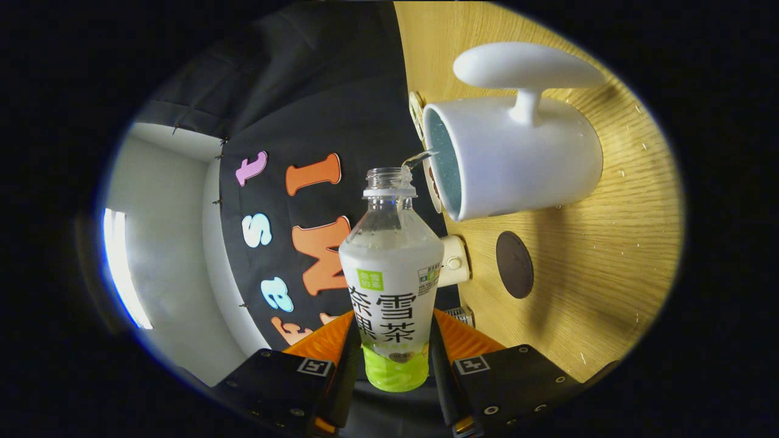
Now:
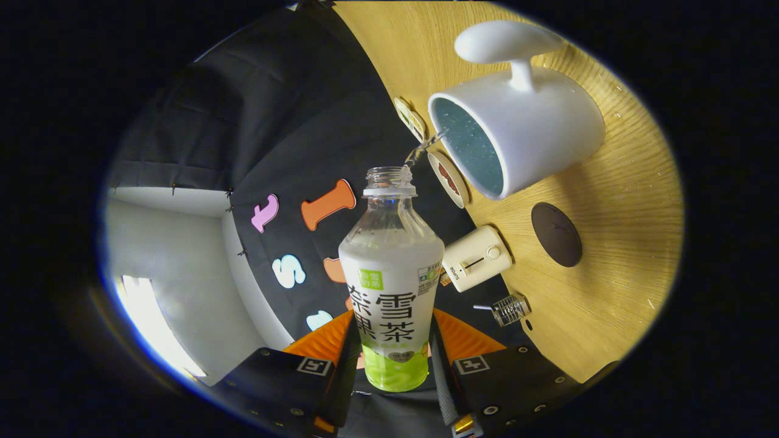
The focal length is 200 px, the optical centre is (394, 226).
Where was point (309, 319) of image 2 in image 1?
[264, 283]
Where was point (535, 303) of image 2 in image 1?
[479, 321]
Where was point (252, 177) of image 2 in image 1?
[250, 131]
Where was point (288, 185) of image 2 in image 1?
[282, 146]
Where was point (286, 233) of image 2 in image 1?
[265, 193]
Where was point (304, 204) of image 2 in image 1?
[290, 168]
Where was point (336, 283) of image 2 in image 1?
[300, 253]
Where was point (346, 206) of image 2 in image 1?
[330, 180]
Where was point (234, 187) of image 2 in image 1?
[230, 136]
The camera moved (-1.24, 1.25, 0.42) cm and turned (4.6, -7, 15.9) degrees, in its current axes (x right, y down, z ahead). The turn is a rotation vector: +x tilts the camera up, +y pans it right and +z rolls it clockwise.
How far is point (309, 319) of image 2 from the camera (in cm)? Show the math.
In image 1: (264, 283)
Lens distortion: too large to triangulate
Depth by eye ≈ 88.5 cm
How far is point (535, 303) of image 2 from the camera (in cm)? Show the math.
In image 1: (479, 321)
Lens distortion: too large to triangulate
Depth by eye ≈ 34.2 cm
